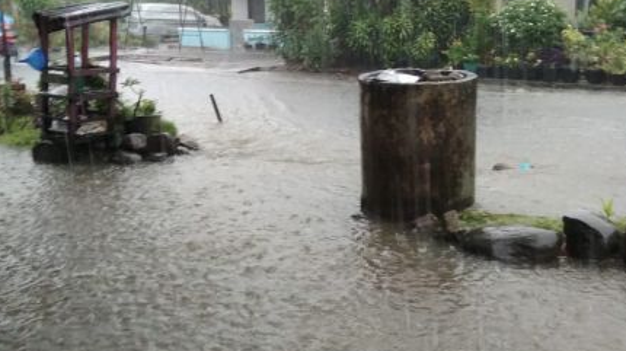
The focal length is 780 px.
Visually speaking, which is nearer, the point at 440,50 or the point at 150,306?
the point at 150,306

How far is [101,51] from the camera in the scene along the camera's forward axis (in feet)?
90.8

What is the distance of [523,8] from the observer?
16.8m

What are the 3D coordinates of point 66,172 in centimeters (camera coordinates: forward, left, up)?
(932, 299, 3)

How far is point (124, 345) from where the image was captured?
4549 mm

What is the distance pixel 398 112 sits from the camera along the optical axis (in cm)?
652

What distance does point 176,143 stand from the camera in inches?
407

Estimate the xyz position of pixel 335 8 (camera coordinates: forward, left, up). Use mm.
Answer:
(19624, -570, 4240)

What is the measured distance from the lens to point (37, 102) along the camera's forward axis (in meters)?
11.5

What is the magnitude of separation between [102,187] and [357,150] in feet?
11.2

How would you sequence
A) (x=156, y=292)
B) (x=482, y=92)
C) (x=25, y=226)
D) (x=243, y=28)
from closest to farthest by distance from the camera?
(x=156, y=292)
(x=25, y=226)
(x=482, y=92)
(x=243, y=28)

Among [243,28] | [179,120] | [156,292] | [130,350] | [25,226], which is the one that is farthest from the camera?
[243,28]

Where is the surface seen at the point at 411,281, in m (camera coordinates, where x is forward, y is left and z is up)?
(5.53, -0.69, -0.74)

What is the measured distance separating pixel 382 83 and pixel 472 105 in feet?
2.63

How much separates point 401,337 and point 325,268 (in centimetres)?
131

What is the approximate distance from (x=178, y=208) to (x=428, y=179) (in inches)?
98.5

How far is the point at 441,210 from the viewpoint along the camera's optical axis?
6695 mm

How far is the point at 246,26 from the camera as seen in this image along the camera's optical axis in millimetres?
26160

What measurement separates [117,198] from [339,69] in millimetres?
12770

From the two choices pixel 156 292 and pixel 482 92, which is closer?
pixel 156 292

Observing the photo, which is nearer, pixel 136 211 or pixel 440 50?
pixel 136 211

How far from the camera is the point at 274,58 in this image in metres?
23.6

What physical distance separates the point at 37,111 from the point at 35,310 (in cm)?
717
